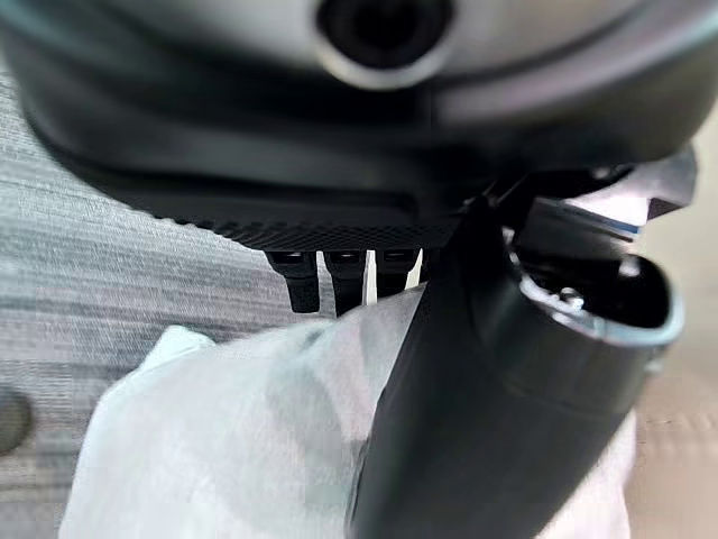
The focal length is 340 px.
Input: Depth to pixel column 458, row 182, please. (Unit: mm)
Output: approx. 64 mm
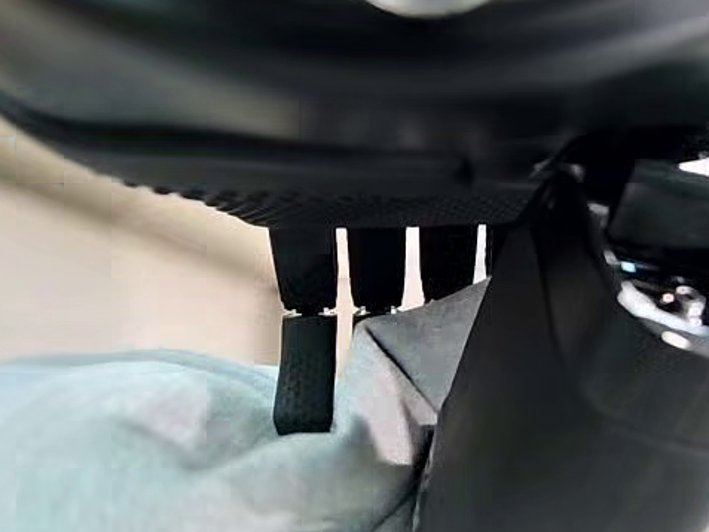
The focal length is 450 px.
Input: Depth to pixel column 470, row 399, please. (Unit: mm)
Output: approx. 86 mm
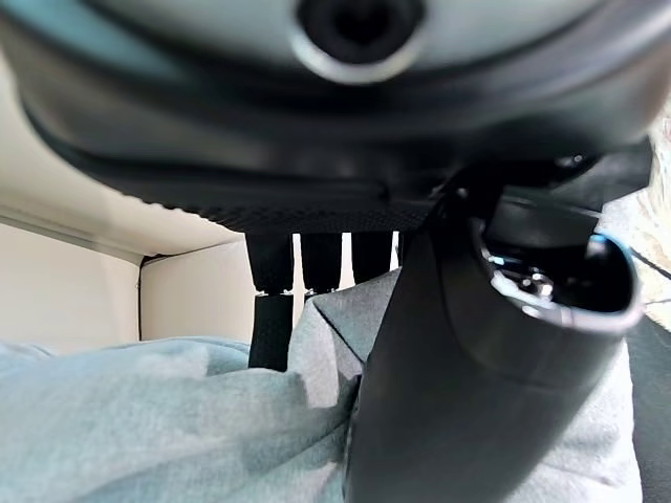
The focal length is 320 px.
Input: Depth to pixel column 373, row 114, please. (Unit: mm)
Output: approx. 41 mm
